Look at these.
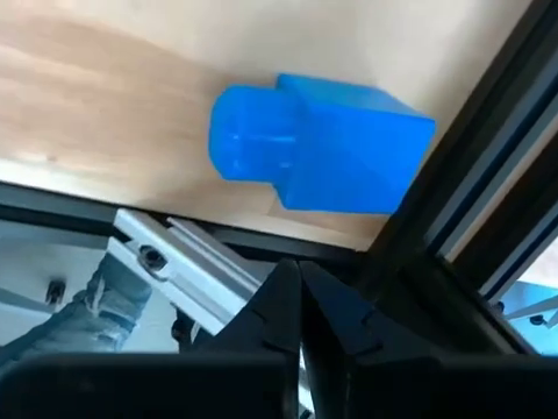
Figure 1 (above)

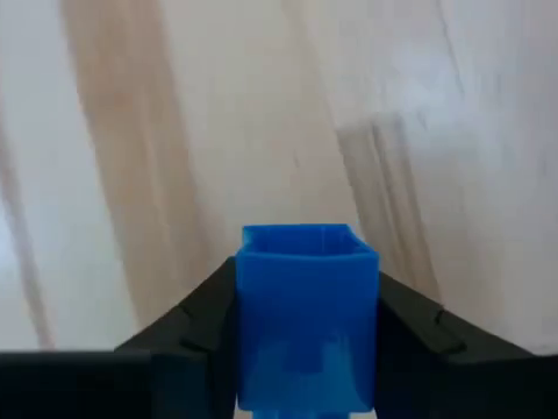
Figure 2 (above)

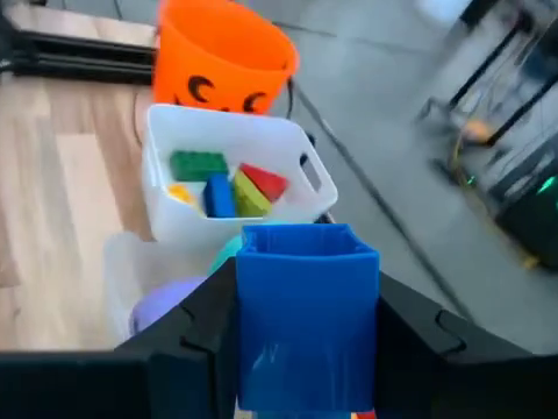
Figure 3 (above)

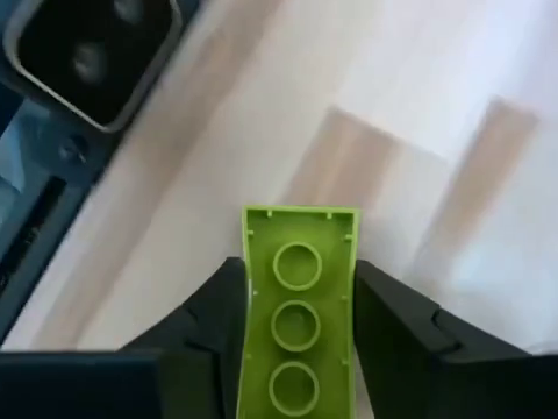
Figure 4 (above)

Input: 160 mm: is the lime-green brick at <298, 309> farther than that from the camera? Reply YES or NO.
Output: NO
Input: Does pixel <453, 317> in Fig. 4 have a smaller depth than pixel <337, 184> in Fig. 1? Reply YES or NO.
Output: YES
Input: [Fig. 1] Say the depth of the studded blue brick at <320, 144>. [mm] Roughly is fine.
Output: Approximately 107 mm
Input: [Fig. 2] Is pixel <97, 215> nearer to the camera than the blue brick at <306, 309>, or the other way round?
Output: The blue brick at <306, 309>
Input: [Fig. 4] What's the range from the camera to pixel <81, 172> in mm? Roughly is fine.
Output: Approximately 110 mm
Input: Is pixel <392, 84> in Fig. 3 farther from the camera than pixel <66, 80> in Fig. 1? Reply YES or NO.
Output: YES
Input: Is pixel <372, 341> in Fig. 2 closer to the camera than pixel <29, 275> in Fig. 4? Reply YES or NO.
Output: YES
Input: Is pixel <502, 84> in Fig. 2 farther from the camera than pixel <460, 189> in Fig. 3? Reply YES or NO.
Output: NO
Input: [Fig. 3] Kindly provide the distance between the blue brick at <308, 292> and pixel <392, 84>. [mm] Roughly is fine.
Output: Approximately 3793 mm
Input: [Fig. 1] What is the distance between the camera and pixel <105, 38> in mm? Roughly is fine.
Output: Approximately 99 mm
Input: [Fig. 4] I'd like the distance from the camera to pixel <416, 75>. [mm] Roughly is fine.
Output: Approximately 115 mm
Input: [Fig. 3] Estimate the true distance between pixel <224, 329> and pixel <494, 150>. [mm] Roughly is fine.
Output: Approximately 3800 mm
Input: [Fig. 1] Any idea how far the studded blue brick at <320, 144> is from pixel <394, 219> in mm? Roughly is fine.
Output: Approximately 75 mm
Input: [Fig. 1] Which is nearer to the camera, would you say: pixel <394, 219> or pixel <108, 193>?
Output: Pixel <108, 193>
